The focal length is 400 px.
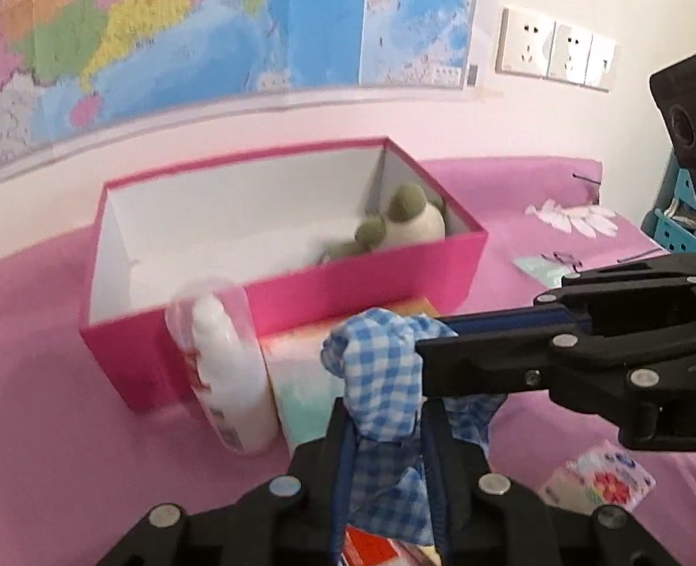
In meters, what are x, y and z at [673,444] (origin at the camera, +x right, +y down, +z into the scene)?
(0.072, 0.035, 0.061)

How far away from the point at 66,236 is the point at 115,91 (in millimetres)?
151

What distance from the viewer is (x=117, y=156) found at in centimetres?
32.3

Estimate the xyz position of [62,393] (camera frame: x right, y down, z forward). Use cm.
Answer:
(-24.1, 8.5, 25.6)

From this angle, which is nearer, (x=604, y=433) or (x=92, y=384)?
(x=604, y=433)

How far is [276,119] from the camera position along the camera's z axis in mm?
368

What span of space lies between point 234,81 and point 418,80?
19.5 cm

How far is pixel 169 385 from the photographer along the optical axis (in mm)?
245

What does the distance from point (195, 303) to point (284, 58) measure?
0.874 ft

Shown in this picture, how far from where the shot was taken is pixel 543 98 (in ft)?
1.49

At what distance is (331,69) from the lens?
1.156ft

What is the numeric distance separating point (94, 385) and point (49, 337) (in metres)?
0.10

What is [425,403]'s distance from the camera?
11.0 cm

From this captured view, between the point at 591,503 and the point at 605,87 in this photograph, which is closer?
the point at 591,503

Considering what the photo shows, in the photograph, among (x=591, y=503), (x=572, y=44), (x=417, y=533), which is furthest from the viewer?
(x=572, y=44)

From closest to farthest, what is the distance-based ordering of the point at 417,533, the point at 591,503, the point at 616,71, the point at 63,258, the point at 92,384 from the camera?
the point at 417,533 < the point at 591,503 < the point at 92,384 < the point at 63,258 < the point at 616,71

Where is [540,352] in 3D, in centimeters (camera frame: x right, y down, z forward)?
(5.4, 1.9, 10.1)

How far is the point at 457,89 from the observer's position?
0.41m

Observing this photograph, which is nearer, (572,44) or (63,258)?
(63,258)

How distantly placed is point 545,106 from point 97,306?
0.56m

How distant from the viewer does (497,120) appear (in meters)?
0.46

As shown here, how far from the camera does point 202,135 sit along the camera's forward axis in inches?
13.74

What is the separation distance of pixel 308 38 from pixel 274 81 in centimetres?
5.3
